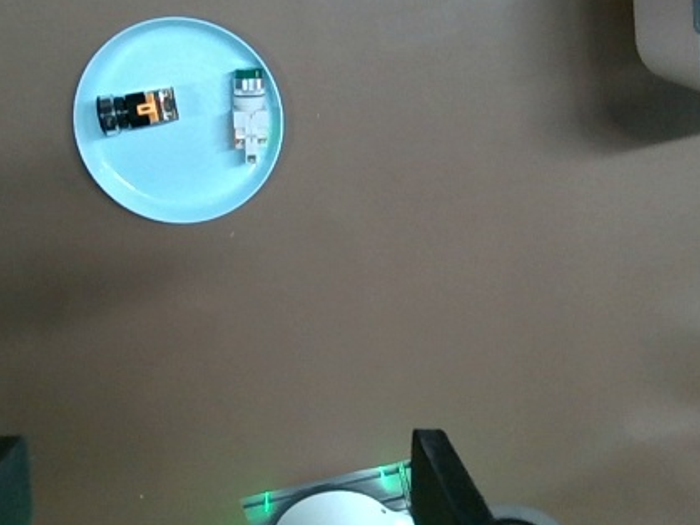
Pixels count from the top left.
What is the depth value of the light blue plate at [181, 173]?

approx. 60.3 centimetres

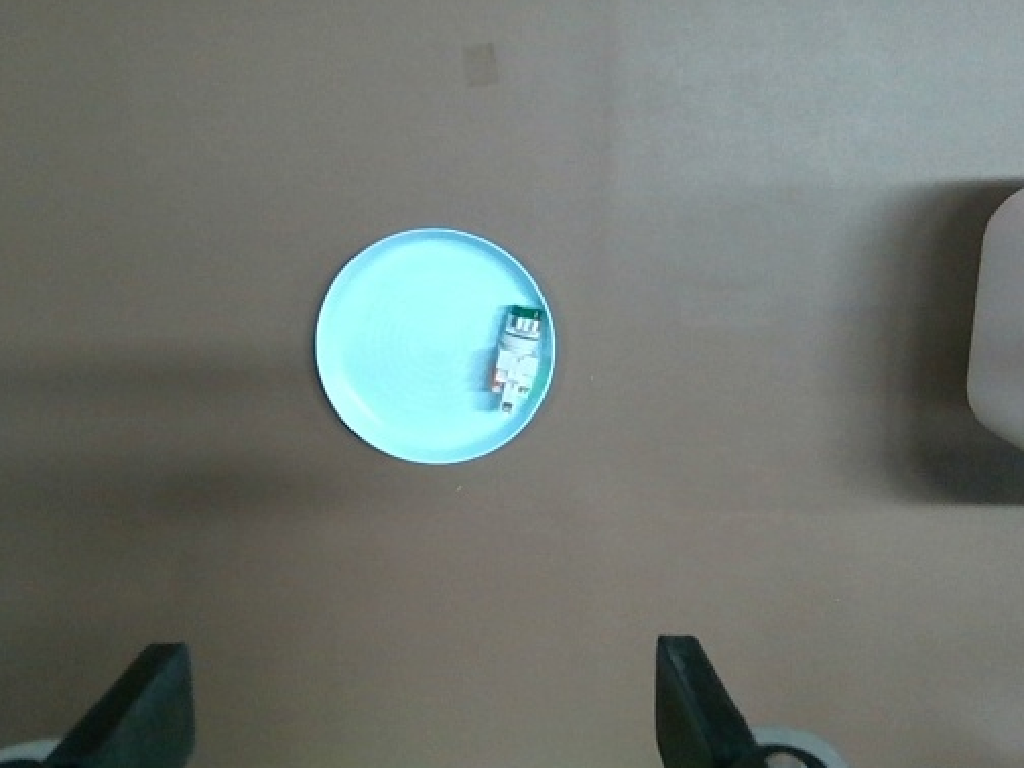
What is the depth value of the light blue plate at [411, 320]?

approx. 61.9 centimetres

